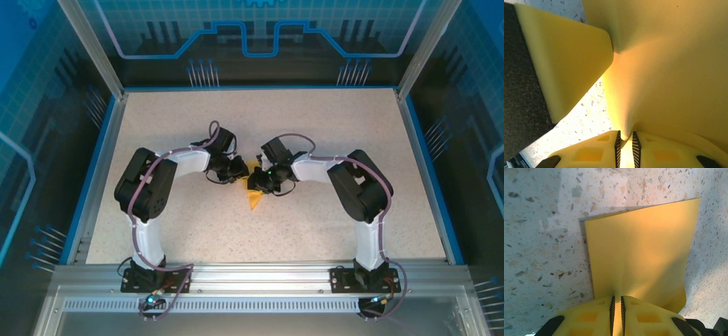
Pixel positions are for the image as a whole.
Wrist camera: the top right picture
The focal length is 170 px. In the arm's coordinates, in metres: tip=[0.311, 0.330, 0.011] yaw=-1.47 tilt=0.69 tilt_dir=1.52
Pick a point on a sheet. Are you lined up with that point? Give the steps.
Sheet: pixel (688, 58)
Going straight down, the gripper lands at: (630, 135)
Offset right in the picture ~ 0.027 m
Offset up in the picture ~ 0.051 m
Picture right, in the arm's axes = (cos(yaw), sin(yaw)) = (cos(-1.47), sin(-1.47)) = (0.101, -0.995)
Picture up, in the arm's axes = (-sin(yaw), cos(yaw)) = (0.995, 0.101)
Move = offset right * picture right + offset up * picture up = 0.027 * (0.101, -0.995) + 0.051 * (0.995, 0.101) = (0.053, -0.022) m
New position = tip + move = (0.311, 0.330) + (0.053, -0.022) = (0.364, 0.308) m
Length of the move = sqrt(0.053**2 + (-0.022)**2) = 0.057 m
Lined up (within 0.02 m)? 0.057 >= 0.02, so no
